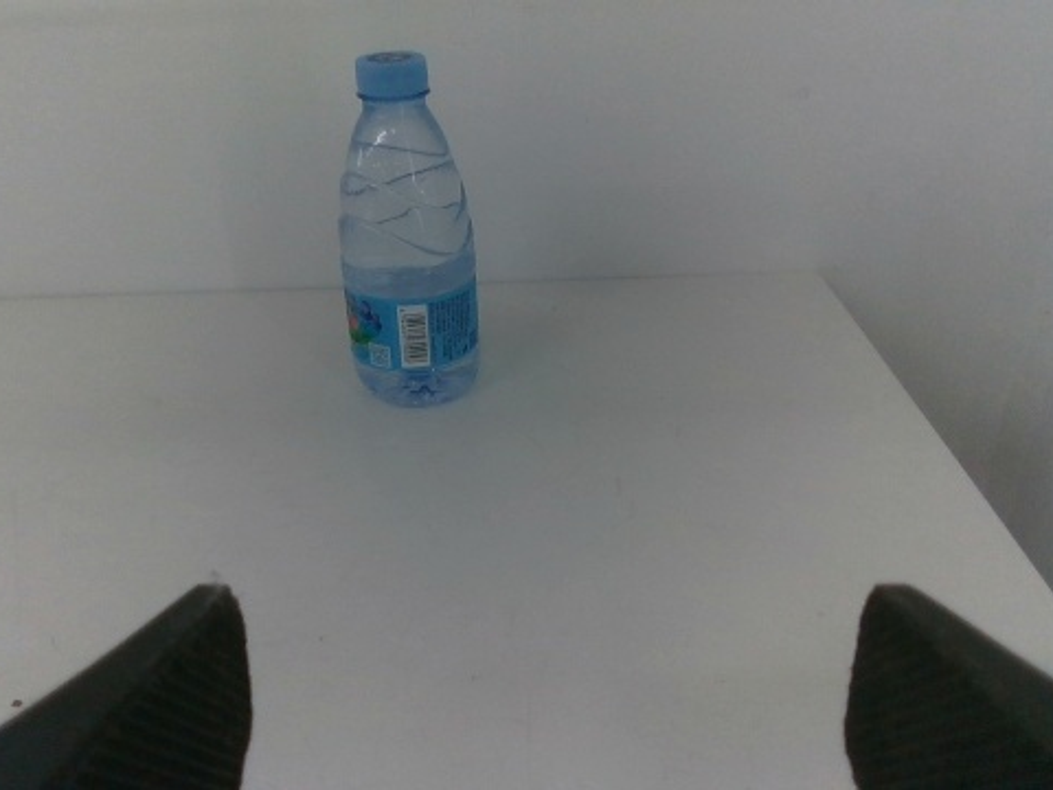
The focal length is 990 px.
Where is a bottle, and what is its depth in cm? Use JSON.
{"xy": [402, 227], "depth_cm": 46.1}
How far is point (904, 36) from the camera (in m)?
0.57
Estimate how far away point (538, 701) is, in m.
0.33
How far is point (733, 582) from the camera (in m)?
0.38
